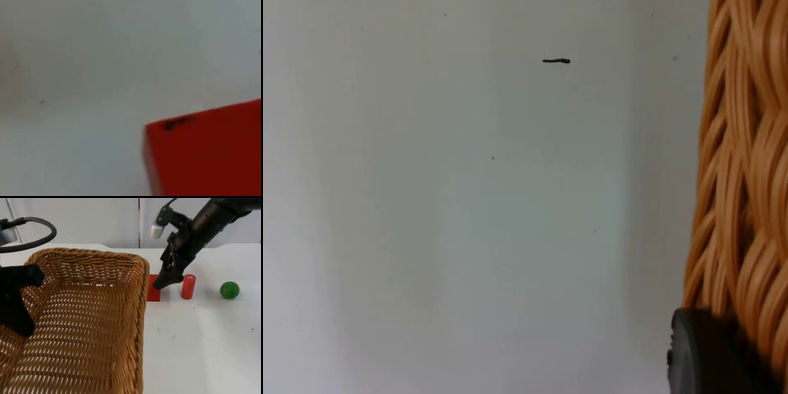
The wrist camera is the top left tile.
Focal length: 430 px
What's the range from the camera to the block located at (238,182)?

129 mm.

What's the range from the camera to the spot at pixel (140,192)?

177 mm.

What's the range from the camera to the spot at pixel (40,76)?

191 mm.

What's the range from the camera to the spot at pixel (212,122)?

136 mm.

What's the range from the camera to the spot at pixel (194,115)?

137 mm.

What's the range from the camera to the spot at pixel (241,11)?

202 mm.

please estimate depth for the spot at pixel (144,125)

186 mm.

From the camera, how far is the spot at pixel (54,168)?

179 mm.

